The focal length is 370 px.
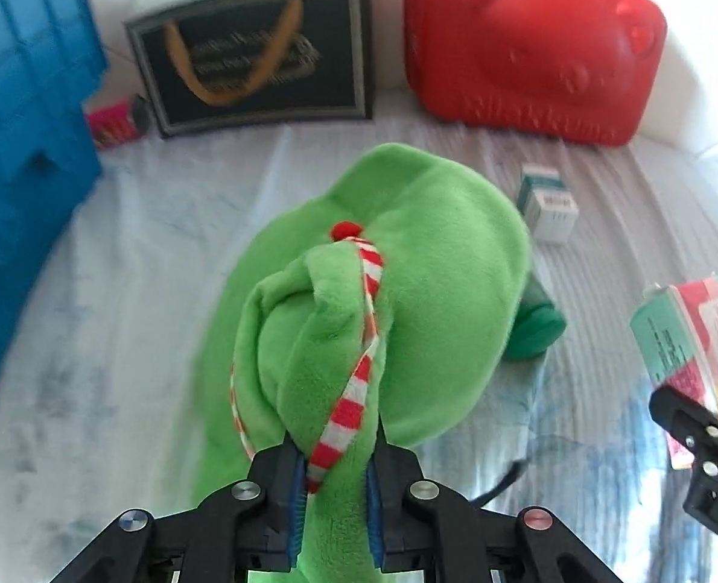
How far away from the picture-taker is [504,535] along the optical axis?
0.06 meters

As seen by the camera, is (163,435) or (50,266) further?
(50,266)

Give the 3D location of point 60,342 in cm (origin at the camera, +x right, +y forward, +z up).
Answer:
(-23.5, 22.3, -3.5)

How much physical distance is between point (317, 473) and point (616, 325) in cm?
24.0

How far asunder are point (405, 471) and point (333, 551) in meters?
0.03

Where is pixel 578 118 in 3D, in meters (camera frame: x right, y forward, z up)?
(0.246, 0.330, 0.197)

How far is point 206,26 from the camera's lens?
293mm

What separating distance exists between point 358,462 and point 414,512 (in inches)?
0.96

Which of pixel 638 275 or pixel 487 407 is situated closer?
pixel 487 407

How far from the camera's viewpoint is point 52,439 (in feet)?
0.57

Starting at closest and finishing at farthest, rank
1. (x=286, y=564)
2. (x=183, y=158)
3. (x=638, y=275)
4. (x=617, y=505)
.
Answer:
(x=286, y=564) → (x=617, y=505) → (x=638, y=275) → (x=183, y=158)

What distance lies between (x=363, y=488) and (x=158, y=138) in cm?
49.0

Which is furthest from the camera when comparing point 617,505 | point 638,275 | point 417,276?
point 638,275

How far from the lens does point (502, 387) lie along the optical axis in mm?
200

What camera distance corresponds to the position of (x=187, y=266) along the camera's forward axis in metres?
0.26

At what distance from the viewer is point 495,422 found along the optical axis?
187 millimetres

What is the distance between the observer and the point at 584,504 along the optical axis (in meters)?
0.15

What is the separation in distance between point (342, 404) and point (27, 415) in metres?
0.27

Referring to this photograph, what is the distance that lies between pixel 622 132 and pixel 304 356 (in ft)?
1.50

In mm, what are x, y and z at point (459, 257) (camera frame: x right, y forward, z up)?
(36, 130, 12)

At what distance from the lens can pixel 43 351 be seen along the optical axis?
0.716 feet

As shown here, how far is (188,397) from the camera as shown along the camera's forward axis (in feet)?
0.65

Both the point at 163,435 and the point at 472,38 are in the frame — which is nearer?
the point at 163,435
